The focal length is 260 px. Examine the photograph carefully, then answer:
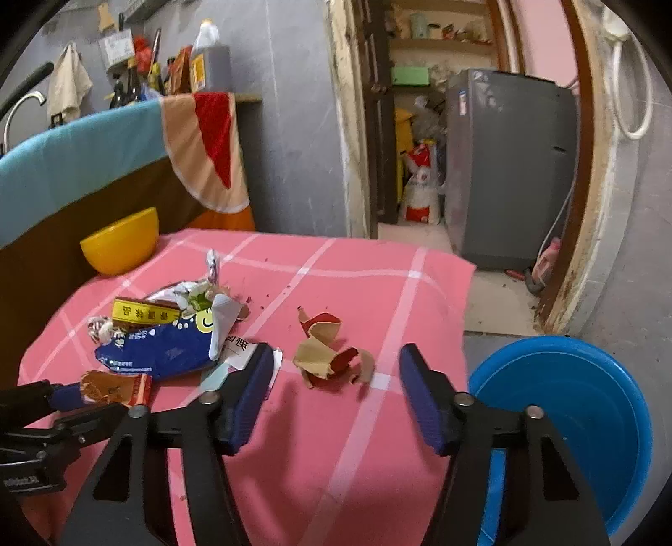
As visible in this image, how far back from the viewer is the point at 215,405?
0.07 metres

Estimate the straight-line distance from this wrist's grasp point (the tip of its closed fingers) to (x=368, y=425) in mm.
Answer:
42

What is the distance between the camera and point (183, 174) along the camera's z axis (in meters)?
0.41

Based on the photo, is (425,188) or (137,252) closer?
(137,252)

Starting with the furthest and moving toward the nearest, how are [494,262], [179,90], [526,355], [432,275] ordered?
[494,262] > [179,90] > [526,355] > [432,275]

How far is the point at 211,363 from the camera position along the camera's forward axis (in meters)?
0.14

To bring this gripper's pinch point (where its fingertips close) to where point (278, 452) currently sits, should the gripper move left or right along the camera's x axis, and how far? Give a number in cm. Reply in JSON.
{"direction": "left", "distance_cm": 2.8}

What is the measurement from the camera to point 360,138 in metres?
0.58

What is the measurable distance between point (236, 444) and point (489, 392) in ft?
0.87

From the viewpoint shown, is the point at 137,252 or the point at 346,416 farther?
the point at 137,252

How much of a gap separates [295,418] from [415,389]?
0.210ft

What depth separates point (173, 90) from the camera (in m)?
0.43

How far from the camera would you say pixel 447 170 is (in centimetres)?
119.5

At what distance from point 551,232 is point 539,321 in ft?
1.26

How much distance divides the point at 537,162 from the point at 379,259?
3.136 feet

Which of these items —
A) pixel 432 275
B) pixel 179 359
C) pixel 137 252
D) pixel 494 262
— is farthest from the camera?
pixel 494 262

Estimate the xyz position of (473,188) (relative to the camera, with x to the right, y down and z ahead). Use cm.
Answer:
(53.0, -34.7, 82.9)

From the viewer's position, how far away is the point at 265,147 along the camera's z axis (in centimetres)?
62.4

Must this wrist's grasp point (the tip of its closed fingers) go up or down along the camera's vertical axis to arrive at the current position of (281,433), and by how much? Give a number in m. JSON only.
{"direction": "down", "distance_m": 0.041}

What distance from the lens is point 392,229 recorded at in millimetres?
1442

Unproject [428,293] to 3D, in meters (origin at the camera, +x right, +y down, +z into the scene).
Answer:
(0.071, 0.010, 0.185)

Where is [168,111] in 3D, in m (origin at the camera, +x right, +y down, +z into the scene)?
(-0.287, -0.294, 0.308)

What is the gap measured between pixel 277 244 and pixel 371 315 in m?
0.17

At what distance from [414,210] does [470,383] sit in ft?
4.55

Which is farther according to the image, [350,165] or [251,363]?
[350,165]

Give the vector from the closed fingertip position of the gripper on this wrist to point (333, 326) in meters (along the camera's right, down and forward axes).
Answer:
(-0.001, -0.011, 0.011)

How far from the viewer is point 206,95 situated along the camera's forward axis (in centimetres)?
37.2
